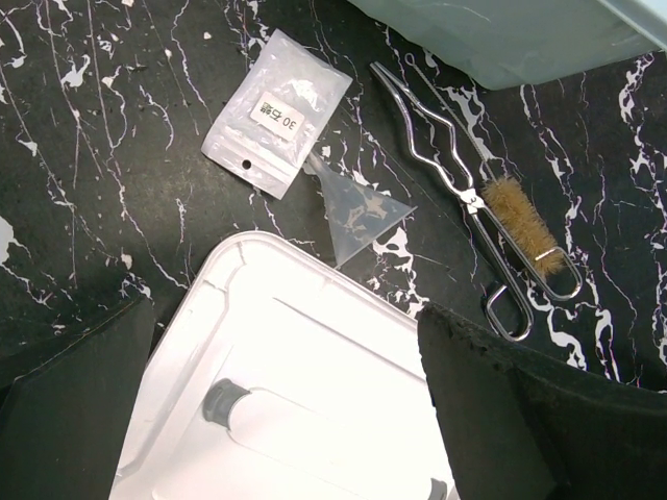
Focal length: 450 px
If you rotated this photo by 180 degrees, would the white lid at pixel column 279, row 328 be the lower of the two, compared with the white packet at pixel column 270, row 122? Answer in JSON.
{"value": "no"}

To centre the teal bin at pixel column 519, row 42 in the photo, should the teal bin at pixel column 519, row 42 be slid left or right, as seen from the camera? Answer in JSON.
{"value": "left"}

